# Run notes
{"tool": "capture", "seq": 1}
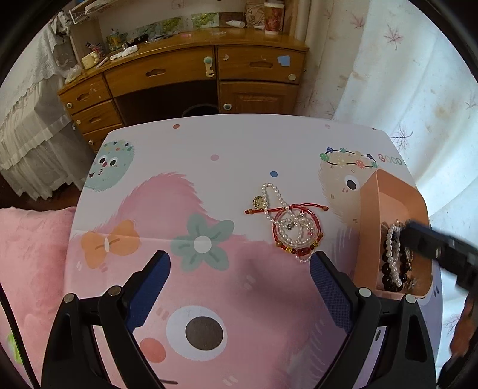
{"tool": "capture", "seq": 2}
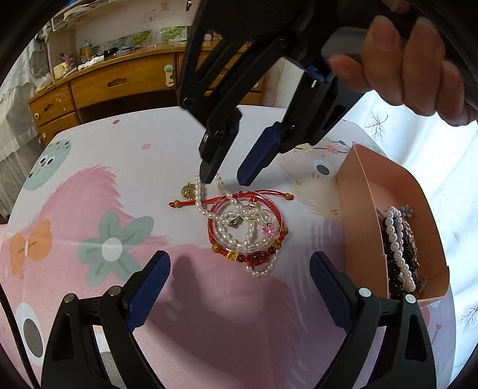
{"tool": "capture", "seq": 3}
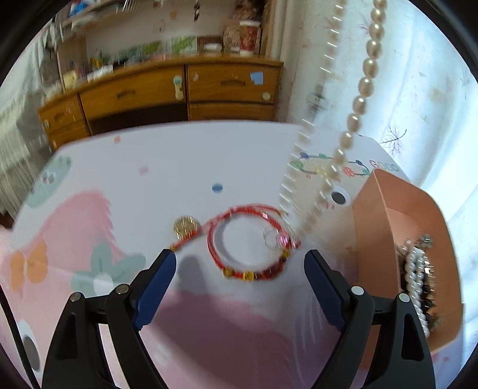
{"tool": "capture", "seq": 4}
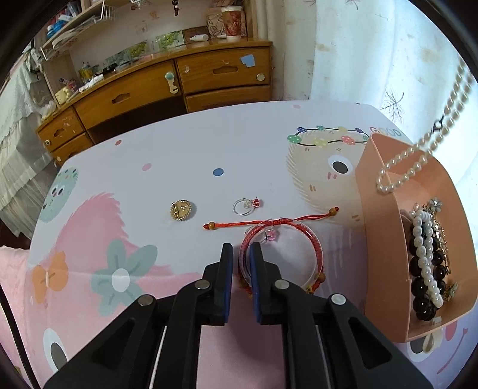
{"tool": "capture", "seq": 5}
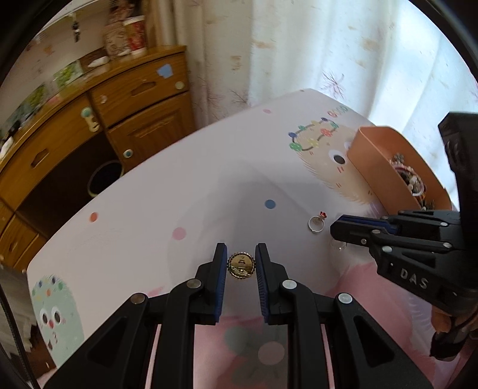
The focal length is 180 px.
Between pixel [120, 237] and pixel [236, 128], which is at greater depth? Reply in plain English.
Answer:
That would be pixel [236, 128].
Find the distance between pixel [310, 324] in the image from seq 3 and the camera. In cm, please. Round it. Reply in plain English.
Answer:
Roughly 10 cm.
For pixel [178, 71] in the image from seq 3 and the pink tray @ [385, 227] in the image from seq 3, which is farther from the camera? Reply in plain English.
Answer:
It would be pixel [178, 71] in the image from seq 3.
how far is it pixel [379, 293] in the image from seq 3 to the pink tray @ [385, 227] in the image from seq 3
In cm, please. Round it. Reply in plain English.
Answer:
About 5 cm, straight-line.
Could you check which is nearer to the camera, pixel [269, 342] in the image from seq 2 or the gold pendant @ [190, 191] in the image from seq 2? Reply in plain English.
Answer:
Going with pixel [269, 342] in the image from seq 2.
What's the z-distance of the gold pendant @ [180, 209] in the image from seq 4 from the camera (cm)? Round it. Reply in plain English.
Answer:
16 cm from the camera.
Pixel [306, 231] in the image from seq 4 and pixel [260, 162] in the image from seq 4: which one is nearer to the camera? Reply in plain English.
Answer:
It's pixel [306, 231] in the image from seq 4.
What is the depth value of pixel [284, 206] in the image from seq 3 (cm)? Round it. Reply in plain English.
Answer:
That's 17 cm.
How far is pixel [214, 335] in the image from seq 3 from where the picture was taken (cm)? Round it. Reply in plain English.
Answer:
9 cm.
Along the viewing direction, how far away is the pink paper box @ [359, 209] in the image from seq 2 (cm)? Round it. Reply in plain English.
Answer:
It's about 14 cm away.
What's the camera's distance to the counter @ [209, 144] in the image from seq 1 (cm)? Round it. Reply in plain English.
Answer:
28 cm from the camera.
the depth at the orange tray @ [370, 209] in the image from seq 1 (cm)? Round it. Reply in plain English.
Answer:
About 20 cm from the camera.
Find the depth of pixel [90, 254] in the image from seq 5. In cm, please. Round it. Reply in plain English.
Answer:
I'd say 14 cm.
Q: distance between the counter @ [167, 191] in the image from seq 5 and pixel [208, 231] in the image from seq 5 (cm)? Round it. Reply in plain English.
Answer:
That's roughly 7 cm.
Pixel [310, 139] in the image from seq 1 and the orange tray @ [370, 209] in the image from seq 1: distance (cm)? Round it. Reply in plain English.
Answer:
I get 16 cm.
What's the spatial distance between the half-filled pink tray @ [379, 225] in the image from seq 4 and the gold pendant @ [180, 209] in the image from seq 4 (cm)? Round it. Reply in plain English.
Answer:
Approximately 16 cm.
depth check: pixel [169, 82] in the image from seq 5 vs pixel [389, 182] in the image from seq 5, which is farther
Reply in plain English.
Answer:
Pixel [169, 82] in the image from seq 5 is further.
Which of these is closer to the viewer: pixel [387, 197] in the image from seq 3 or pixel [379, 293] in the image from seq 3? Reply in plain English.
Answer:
Going with pixel [379, 293] in the image from seq 3.
